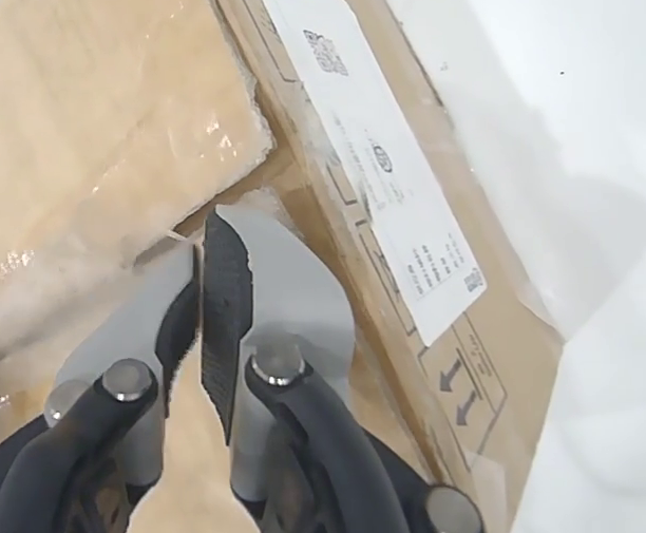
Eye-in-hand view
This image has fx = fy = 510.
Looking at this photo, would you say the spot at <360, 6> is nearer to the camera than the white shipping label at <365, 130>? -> No
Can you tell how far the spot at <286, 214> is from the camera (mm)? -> The spot at <286, 214> sits about 125 mm away.
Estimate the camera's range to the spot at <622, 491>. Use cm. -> Roughly 27.4 cm from the viewpoint.
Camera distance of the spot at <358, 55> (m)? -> The spot at <358, 55> sits about 0.193 m away.
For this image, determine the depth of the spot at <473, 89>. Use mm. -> Roughly 257 mm from the viewpoint.
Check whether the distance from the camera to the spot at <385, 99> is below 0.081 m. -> No
